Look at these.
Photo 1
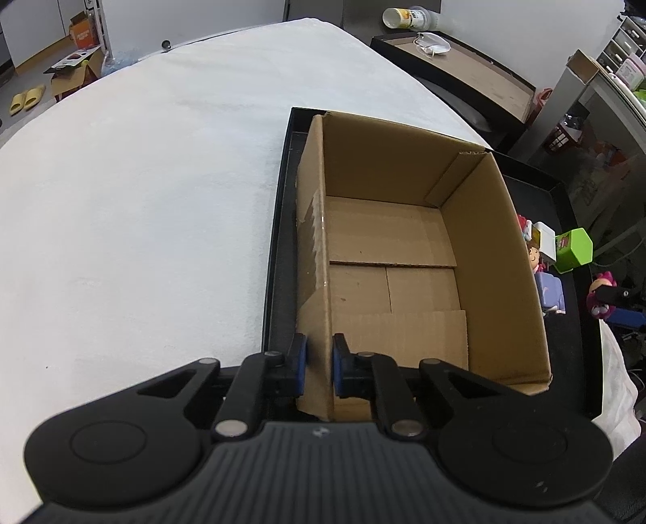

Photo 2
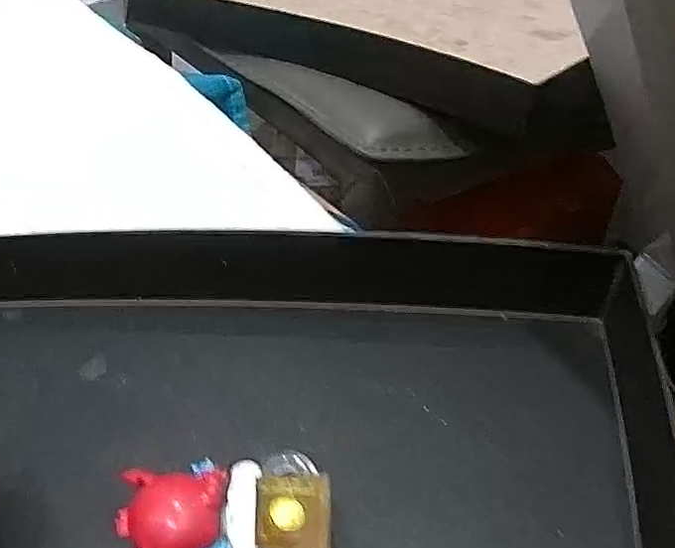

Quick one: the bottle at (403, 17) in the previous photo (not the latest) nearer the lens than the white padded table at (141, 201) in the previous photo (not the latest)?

no

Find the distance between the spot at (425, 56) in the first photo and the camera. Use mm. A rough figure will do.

549

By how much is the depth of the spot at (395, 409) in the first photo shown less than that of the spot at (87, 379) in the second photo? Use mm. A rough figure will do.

185

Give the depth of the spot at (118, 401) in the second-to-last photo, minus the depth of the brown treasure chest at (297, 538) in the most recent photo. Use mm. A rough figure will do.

-126

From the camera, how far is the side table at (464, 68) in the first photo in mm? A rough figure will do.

571

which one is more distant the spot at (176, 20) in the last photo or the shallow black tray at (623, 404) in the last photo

spot at (176, 20) in the last photo

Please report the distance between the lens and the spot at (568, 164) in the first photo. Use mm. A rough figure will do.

566

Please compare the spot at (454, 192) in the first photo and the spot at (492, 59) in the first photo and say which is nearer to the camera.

spot at (454, 192) in the first photo

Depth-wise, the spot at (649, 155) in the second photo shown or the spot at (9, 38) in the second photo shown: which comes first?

spot at (649, 155) in the second photo shown

